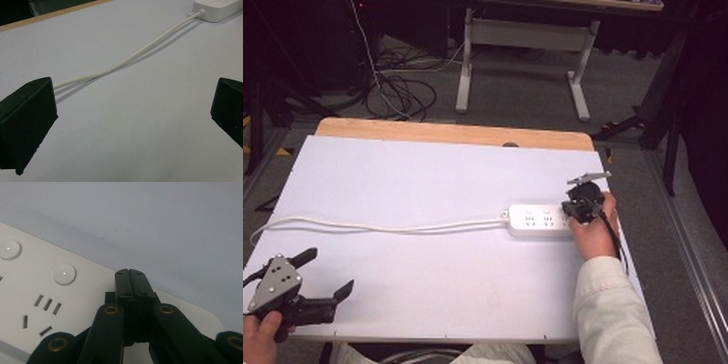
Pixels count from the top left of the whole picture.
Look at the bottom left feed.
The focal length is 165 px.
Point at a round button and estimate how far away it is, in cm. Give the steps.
Pixel: (65, 275)
Endpoints: (54, 275), (76, 275)
Apparent span = 76 - 54 = 22 px
Actual span ≈ 1.4 cm
Depth = focal length * actual span / apparent span = 165 * 1.4 / 22 = 10.5 cm
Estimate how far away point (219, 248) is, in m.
0.168
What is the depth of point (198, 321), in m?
0.108
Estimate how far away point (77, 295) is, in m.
0.105
